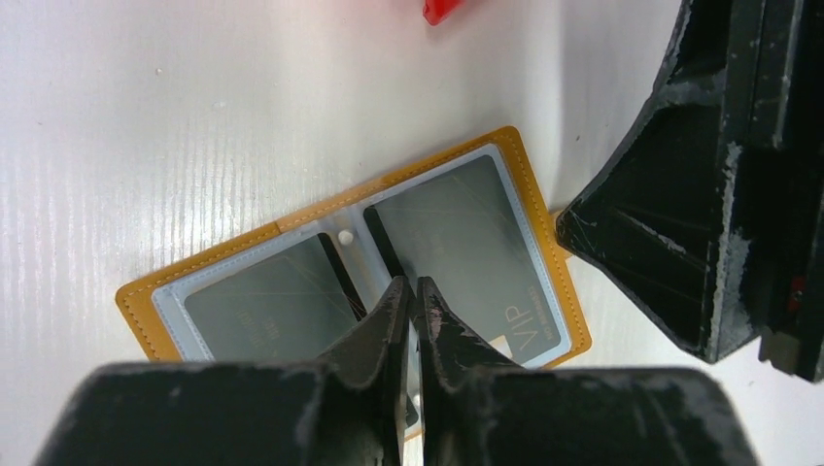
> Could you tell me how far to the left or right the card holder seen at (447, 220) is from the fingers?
Should be 1.4 cm right.
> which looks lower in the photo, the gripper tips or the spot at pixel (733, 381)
The spot at pixel (733, 381) is lower in the photo.
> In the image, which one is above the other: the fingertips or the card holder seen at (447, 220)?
The card holder seen at (447, 220) appears above the fingertips in the image.
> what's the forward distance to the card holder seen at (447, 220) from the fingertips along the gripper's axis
Around 3.2 cm forward.
